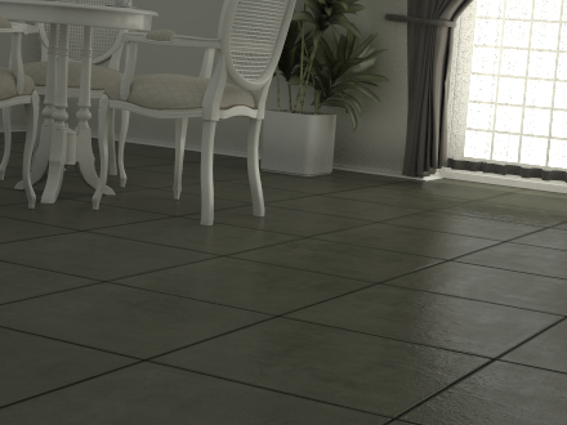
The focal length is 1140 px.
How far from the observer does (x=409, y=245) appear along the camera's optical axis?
4.37 meters

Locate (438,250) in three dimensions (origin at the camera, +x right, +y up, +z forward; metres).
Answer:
(0.59, -0.14, 4.30)

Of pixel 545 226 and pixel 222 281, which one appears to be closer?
pixel 222 281

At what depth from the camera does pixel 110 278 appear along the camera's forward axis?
3402 mm

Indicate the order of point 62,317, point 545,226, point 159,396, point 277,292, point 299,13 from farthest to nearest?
point 299,13
point 545,226
point 277,292
point 62,317
point 159,396

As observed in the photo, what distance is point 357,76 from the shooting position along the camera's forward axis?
21.8 feet

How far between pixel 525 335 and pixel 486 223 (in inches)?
83.7

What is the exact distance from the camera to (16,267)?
348 cm

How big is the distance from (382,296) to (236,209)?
1711 mm

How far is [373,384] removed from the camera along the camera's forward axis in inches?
98.2

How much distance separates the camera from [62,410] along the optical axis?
86.6 inches

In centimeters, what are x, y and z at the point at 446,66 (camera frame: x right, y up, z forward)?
(93, 83, 642)

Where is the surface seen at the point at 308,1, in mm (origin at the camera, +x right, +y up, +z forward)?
(138, 1158, 6220)

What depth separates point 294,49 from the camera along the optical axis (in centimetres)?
665

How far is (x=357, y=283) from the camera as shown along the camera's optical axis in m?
3.57

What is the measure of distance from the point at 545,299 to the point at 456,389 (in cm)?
113

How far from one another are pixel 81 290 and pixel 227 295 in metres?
0.41

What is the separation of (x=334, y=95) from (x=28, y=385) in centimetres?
457

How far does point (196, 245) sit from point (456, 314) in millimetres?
1167

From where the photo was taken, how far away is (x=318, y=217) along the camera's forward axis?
4955 millimetres

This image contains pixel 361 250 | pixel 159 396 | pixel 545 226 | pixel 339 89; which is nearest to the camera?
pixel 159 396

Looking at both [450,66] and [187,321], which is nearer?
[187,321]

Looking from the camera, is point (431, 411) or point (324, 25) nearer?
point (431, 411)
